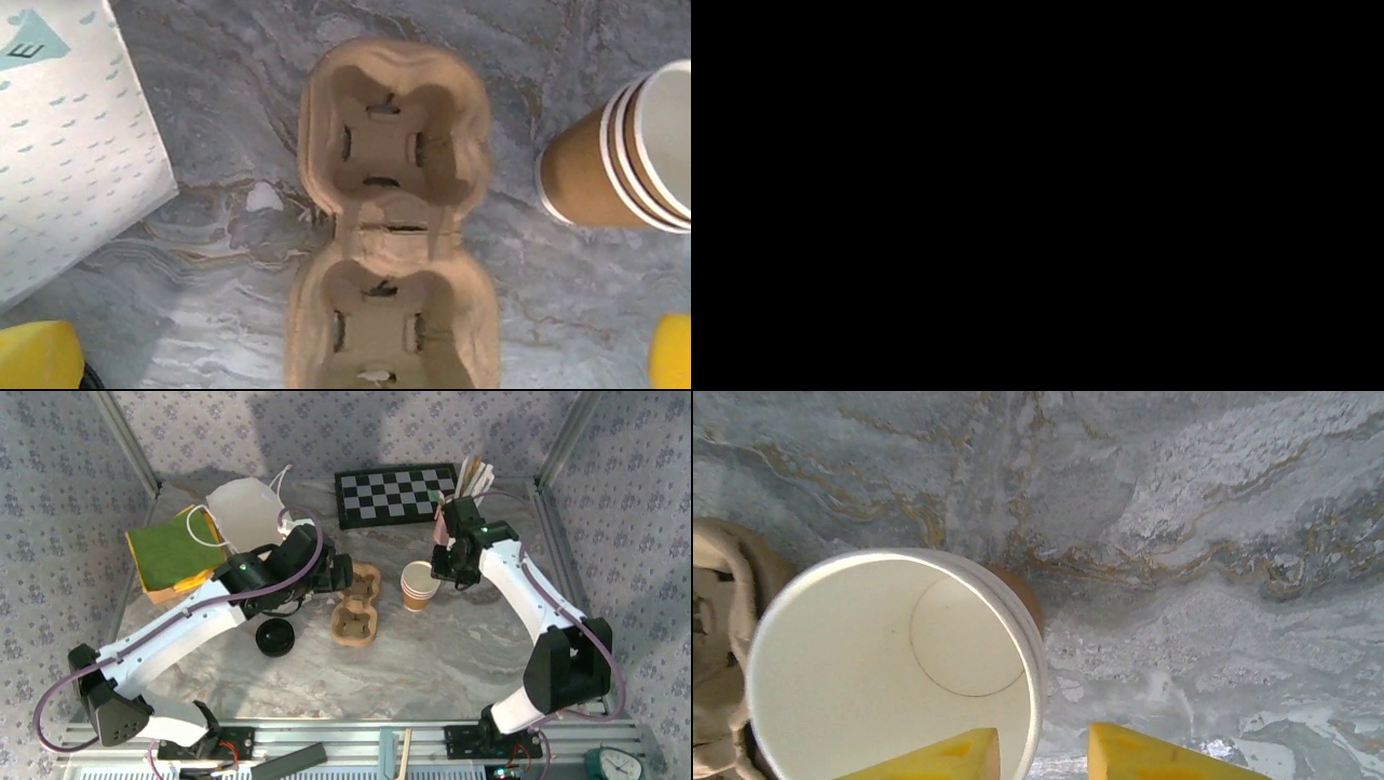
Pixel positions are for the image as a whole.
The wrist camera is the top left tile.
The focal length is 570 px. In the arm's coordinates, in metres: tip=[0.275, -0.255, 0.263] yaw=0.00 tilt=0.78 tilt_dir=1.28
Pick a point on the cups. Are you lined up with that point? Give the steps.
Cups: at (665, 150)
Spot straight below the gripper: (243, 322)
Offset right in the image: about 0.210 m
Offset up in the image: about 0.088 m
Image right, in the arm's axes = (cos(yaw), sin(yaw)) = (cos(0.00), sin(0.00)) = (1.000, 0.000)
Image up, in the arm's axes = (-sin(yaw), cos(yaw)) = (0.000, 1.000)
Move = offset right * image right + offset up * image up = 0.210 * (1.000, 0.000) + 0.088 * (0.000, 1.000) = (0.210, 0.088) m
New position = tip + move = (0.275, -0.255) + (0.210, 0.088) = (0.485, -0.167) m
Length of the move = sqrt(0.210^2 + 0.088^2) = 0.228 m
Lined up (within 0.02 m)? 0.228 >= 0.02, so no
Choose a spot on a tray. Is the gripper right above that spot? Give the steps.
Tray: at (390, 251)
Spot straight below the gripper: (243, 322)
Offset right in the image: about 0.068 m
Offset up in the image: about 0.036 m
Image right, in the arm's axes = (cos(yaw), sin(yaw)) = (cos(0.00), sin(0.00)) = (1.000, 0.000)
Image up, in the arm's axes = (-sin(yaw), cos(yaw)) = (0.000, 1.000)
Move = offset right * image right + offset up * image up = 0.068 * (1.000, 0.000) + 0.036 * (0.000, 1.000) = (0.068, 0.036) m
New position = tip + move = (0.275, -0.255) + (0.068, 0.036) = (0.343, -0.219) m
Length of the move = sqrt(0.068^2 + 0.036^2) = 0.077 m
Lined up (within 0.02 m)? 0.077 >= 0.02, so no
